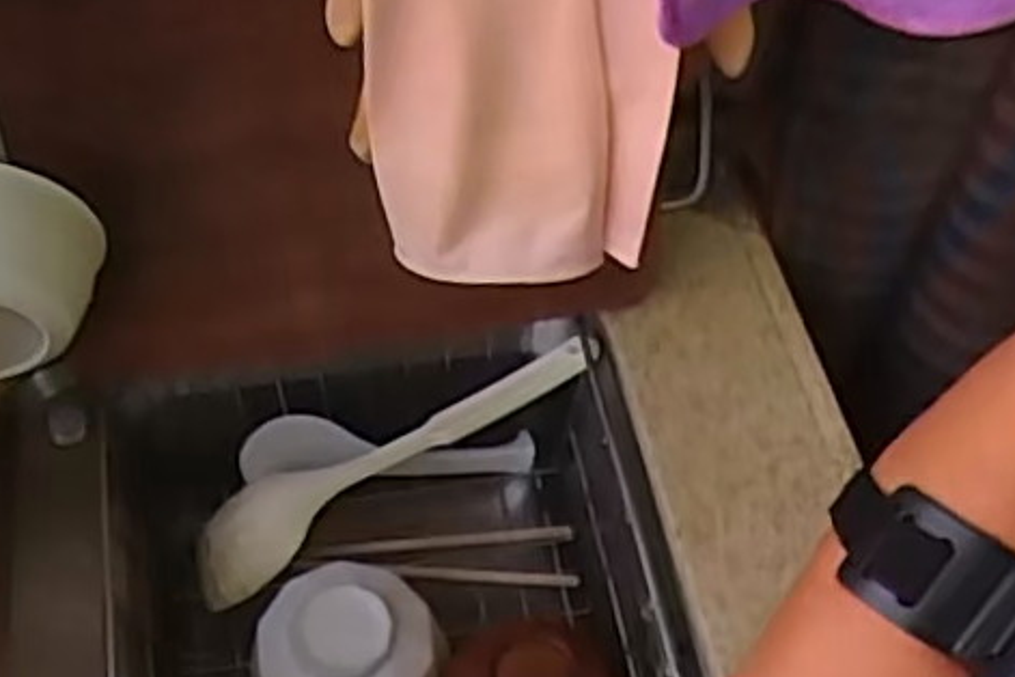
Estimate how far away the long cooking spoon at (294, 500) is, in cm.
79.4
